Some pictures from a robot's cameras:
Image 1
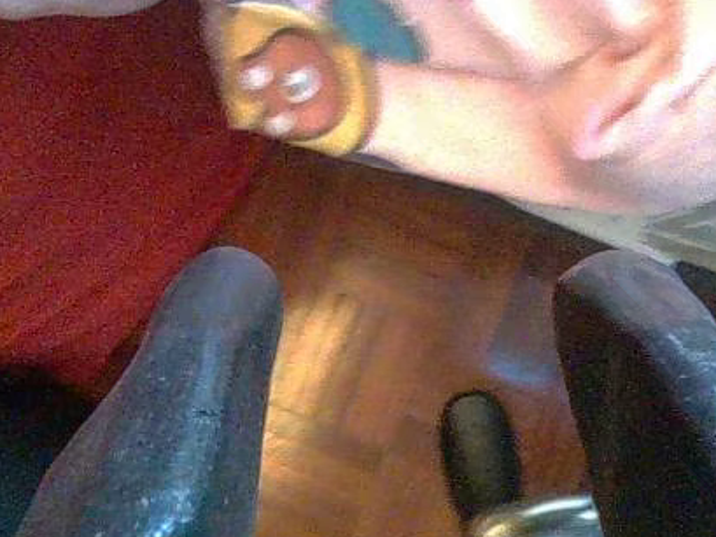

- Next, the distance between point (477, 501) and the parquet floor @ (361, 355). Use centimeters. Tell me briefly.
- Just about 16.9 cm.
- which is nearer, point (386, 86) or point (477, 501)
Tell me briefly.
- Going with point (386, 86).
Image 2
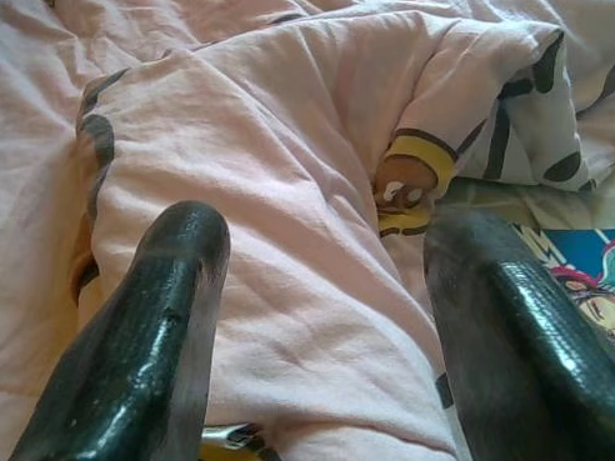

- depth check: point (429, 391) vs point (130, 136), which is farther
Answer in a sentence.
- The more distant is point (130, 136).
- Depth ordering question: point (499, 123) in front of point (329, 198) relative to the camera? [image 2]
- Nope
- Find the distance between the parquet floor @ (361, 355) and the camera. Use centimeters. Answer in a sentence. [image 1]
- The parquet floor @ (361, 355) sits about 68.6 cm away.
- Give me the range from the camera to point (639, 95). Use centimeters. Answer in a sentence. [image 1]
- It's 25.7 cm away.
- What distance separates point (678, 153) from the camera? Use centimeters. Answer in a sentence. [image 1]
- Point (678, 153) sits about 25.8 cm away.
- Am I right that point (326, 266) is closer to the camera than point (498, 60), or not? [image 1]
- Nope
